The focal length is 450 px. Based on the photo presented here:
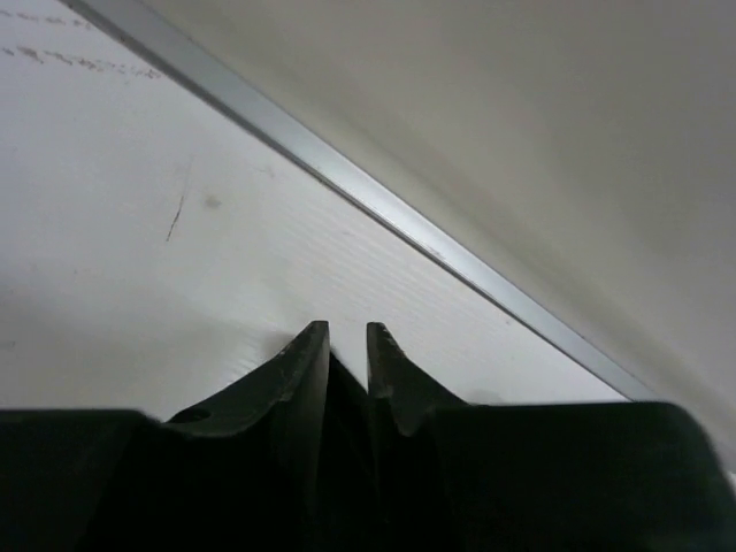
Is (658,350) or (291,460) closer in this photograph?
(291,460)

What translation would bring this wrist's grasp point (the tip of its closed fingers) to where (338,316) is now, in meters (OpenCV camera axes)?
(-0.007, 0.003, 0.106)

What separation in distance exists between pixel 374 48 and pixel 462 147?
0.078m

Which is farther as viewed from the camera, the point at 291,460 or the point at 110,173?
the point at 110,173

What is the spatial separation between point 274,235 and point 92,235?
8.6cm

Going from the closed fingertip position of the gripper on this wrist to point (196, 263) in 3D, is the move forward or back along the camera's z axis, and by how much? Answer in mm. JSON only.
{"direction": "forward", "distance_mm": 73}

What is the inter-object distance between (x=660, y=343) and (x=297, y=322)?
0.307 metres

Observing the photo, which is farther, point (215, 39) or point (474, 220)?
point (474, 220)

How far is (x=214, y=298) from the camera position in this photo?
0.737 ft

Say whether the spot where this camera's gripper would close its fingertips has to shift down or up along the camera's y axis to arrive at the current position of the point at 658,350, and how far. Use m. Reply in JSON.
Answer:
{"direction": "down", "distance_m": 0.040}

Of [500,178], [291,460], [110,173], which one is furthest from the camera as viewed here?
[500,178]

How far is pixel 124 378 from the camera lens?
0.657 ft

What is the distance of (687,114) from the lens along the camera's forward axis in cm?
25.7

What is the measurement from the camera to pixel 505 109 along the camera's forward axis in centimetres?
26.8

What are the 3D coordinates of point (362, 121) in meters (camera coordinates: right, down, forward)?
(0.002, -0.095, 0.265)

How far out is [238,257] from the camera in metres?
0.233

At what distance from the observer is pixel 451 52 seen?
0.253 meters

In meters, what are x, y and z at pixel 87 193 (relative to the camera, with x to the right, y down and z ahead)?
(-0.125, -0.041, 0.204)

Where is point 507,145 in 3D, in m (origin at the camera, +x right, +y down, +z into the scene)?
(0.092, -0.085, 0.278)

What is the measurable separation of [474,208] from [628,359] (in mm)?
202

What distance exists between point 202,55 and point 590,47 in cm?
21.3

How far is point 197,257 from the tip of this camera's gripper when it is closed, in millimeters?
110

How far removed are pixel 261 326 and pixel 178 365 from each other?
0.145ft

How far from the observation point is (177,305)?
8.49 inches

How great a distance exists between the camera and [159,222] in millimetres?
217

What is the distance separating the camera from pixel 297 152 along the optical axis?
25.8 cm

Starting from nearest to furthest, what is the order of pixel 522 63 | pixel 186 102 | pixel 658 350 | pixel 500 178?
1. pixel 186 102
2. pixel 522 63
3. pixel 500 178
4. pixel 658 350
